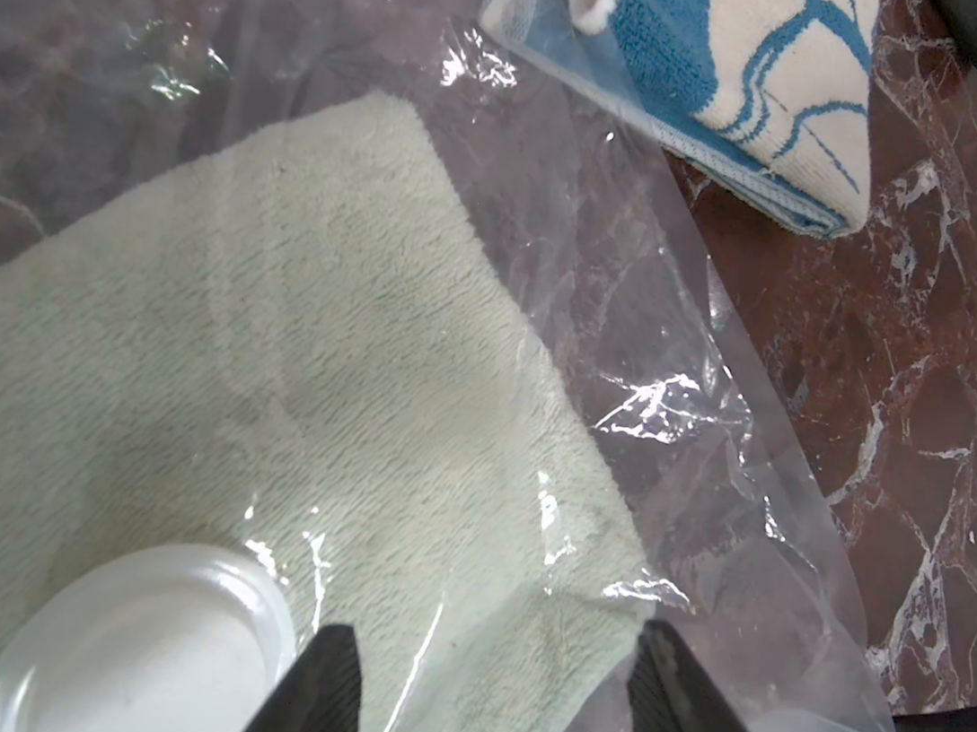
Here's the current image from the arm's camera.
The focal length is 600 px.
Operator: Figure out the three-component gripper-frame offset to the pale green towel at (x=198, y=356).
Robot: To bring the fingertips to the pale green towel at (x=198, y=356), the gripper must move 7.7 cm to the left, 0.8 cm up and 7.1 cm forward.
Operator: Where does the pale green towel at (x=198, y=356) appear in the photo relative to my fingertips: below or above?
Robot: In the photo, the pale green towel at (x=198, y=356) is above the fingertips.
